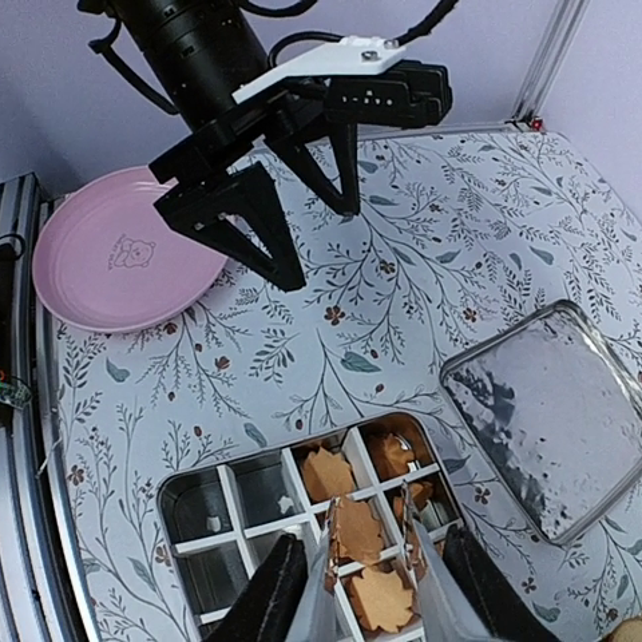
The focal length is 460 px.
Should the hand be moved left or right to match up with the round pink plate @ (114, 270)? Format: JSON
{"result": "left"}
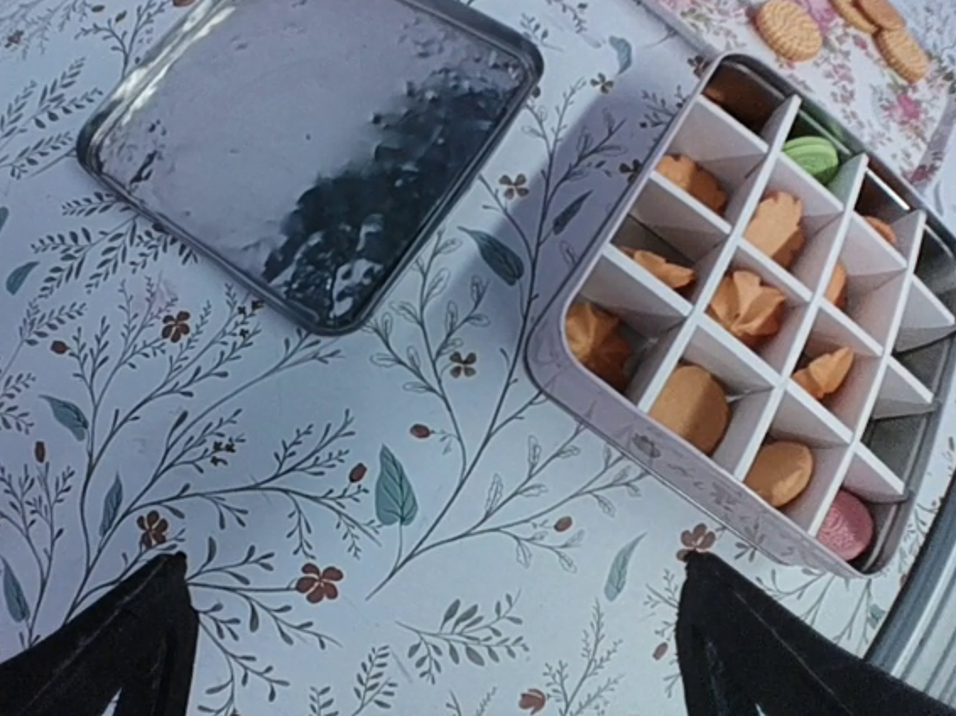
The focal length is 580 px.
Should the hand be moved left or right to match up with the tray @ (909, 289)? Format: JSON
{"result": "right"}
